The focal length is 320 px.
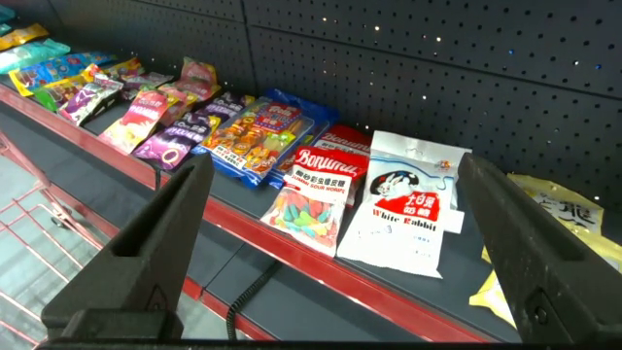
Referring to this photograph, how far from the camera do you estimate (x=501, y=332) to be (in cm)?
38.3

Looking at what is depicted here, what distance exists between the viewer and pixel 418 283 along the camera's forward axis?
16.73 inches

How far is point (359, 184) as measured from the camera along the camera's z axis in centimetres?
51.1

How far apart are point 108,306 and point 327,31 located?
585mm

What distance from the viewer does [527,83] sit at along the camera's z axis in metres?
0.466

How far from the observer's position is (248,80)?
75.4 cm

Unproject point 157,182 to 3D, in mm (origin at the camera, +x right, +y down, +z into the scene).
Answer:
(-292, 14, 604)

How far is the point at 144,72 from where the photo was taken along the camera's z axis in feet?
2.944

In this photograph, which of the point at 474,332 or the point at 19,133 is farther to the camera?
the point at 19,133

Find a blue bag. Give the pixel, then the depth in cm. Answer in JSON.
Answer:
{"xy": [255, 131], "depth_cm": 61.3}

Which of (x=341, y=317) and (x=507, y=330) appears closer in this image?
(x=507, y=330)

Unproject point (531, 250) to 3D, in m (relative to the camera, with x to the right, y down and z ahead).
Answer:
(0.057, 0.020, 0.084)

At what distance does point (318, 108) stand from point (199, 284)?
57.6 centimetres

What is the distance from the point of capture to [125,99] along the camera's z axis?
782mm

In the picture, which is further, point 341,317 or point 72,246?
point 72,246

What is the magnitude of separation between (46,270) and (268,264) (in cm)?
71.6

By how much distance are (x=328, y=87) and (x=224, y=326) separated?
0.691 m

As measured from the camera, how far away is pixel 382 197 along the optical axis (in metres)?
0.469

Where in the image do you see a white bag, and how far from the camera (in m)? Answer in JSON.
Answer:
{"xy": [408, 200], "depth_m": 0.464}
